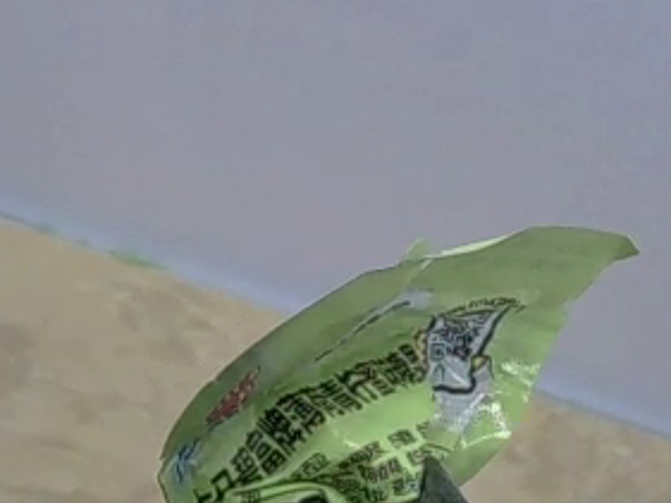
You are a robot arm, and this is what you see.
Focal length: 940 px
Estimate how far from the lens the point at x=127, y=153 is. [centimetres] A rough figure will do. 60 cm
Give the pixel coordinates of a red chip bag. not visible
Give me the depth of the small light-green packet at x=371, y=401. [centimetres] A rough figure will do. 14 cm
